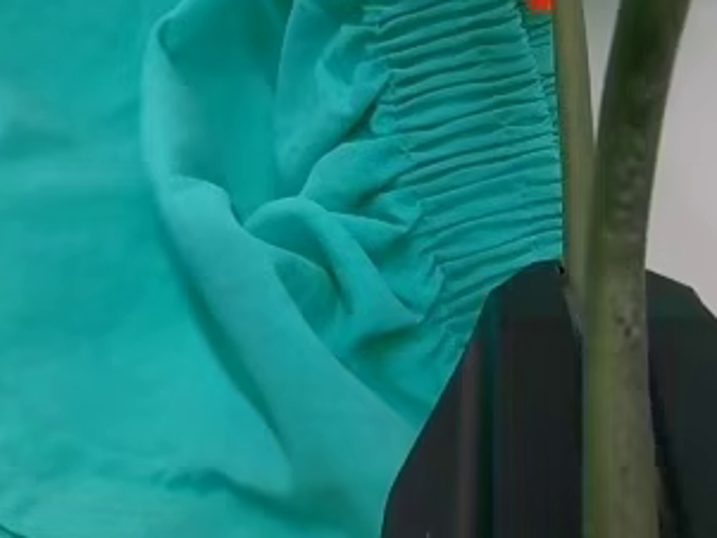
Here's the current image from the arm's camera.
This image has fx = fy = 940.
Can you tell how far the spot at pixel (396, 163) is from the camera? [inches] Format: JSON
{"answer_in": 5.1}
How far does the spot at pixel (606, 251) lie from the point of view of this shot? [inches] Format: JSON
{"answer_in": 2.6}
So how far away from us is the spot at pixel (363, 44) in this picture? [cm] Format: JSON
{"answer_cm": 13.5}
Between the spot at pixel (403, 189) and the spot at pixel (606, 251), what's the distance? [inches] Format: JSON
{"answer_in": 2.5}
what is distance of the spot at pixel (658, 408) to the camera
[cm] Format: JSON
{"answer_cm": 6.6}
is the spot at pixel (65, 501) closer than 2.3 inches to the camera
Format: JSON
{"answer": false}
